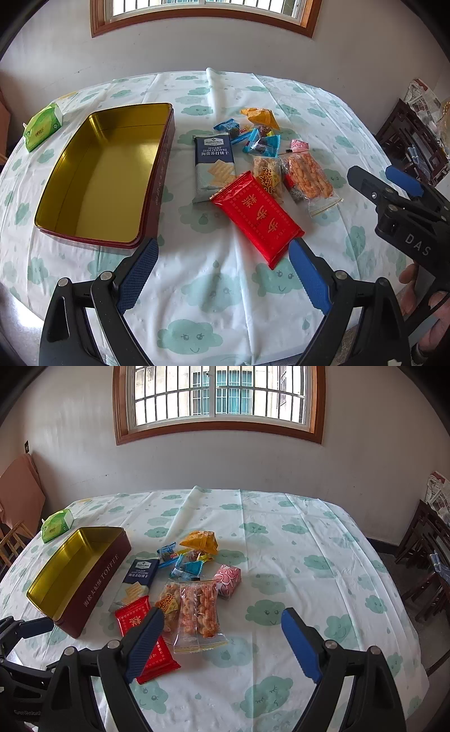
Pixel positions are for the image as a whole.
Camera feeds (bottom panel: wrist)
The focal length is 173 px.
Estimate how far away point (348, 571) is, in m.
0.29
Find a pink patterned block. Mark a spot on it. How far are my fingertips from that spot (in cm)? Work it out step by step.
Where the fingertips would meet: at (222, 608), depth ~ 12.9 cm
Pink patterned block: at (228, 581), depth ~ 24.9 cm
Forward = object depth - fingertip depth = 24.9 - 12.9 = 12.0 cm
Right of the fingertips ~ 0.9 cm
Down from the fingertips ~ -0.7 cm
Straight-line distance = sqrt(forward**2 + right**2 + down**2) = sqrt(12.0**2 + 0.9**2 + (-0.7)**2) = 12.1 cm
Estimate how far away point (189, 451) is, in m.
1.02
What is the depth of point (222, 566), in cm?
27.3
